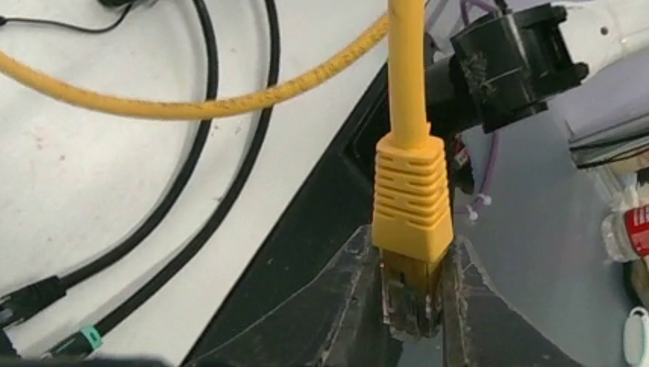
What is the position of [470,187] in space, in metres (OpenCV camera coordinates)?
(0.139, 0.004, 0.609)

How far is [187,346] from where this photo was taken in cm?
35.8

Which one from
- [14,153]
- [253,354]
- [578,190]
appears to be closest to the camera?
[253,354]

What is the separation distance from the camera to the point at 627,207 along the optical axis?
82.6 centimetres

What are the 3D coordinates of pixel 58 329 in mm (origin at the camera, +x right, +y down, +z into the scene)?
(-116, 65, 316)

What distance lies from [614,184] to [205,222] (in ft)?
2.258

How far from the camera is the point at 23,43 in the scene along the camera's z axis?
346 mm

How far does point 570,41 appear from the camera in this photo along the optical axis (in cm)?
46.2

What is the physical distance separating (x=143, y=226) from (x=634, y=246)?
0.645m

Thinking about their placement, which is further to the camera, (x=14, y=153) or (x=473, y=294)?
(x=14, y=153)

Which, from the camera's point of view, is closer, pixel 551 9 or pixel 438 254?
pixel 438 254

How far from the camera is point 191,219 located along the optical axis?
0.383 meters

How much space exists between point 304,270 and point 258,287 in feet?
0.126

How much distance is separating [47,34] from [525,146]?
51.8cm

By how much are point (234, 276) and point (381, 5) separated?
309mm

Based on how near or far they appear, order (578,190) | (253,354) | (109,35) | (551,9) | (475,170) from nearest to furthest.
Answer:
(253,354) < (109,35) < (551,9) < (475,170) < (578,190)

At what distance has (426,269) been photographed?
11.9 centimetres

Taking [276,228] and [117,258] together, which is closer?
[117,258]

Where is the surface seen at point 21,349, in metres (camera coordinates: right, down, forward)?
(-0.125, 0.070, 0.303)

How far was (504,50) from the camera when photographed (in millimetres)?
455

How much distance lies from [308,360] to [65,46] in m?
0.322

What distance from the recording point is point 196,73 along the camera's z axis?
416 mm

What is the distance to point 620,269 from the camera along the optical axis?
0.828 meters
